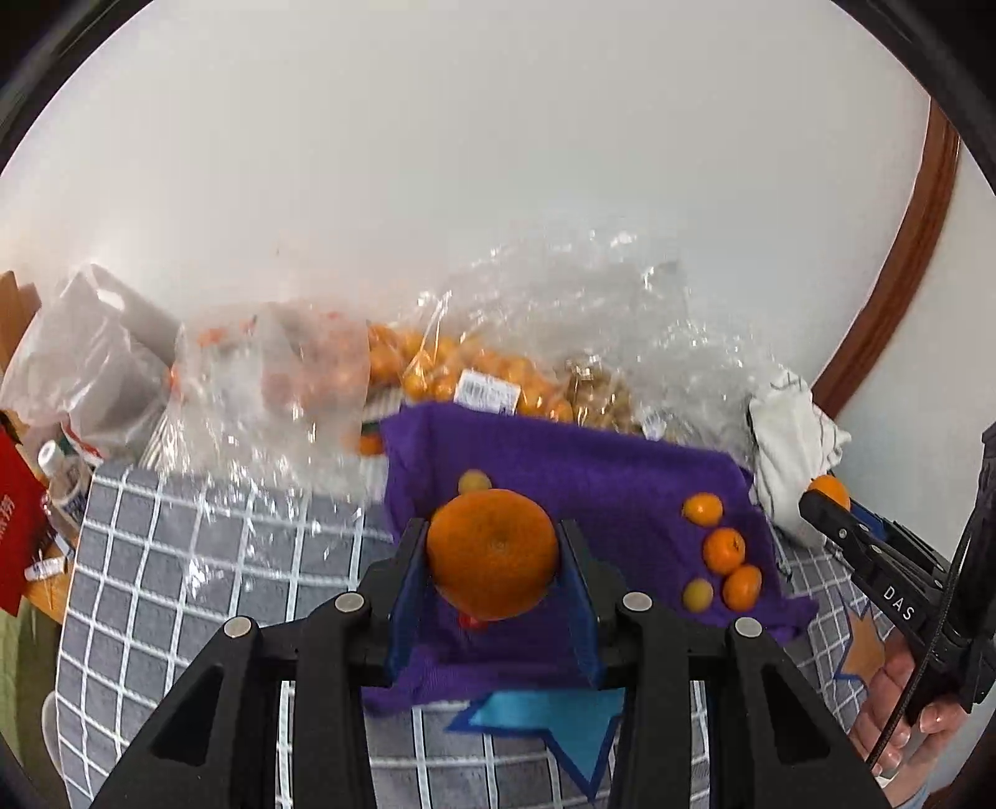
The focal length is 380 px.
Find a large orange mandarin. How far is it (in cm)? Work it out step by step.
Position in the image: (492, 551)
Endpoints: (429, 566), (556, 541)
Span in the image = sqrt((556 - 429)^2 + (566 - 541)^2) = 129 px
Real span: about 3.6 cm
Distance = focal length * real span / span in the image = 380 * 3.6 / 129 = 10.6 cm
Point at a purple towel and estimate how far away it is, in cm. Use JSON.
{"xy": [624, 487], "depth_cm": 34.1}
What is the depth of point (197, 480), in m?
0.22
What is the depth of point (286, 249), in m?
0.33
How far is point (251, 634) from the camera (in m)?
0.06
